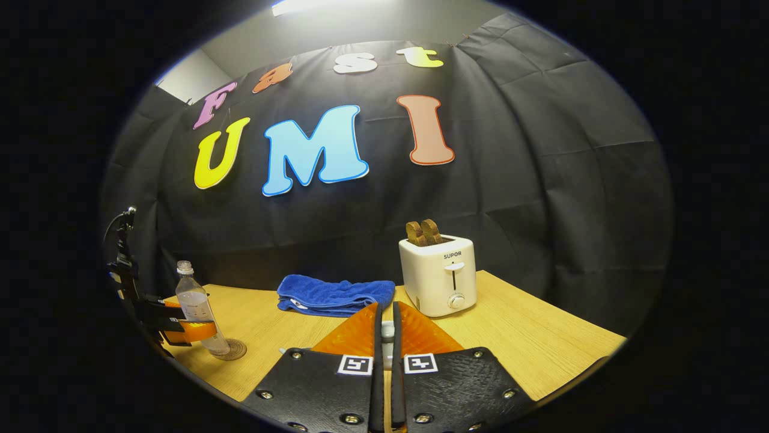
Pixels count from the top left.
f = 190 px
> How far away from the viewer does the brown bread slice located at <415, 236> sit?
I'd say 0.423 m.
